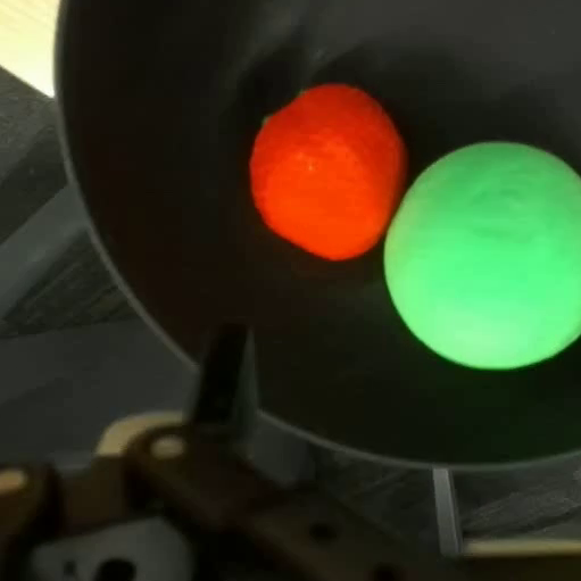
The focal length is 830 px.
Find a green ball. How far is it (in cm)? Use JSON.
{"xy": [497, 247], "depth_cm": 18.8}
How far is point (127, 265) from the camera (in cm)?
20.4
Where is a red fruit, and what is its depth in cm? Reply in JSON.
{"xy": [325, 167], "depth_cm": 20.4}
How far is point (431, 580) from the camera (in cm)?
8.2
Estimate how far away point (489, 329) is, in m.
0.195
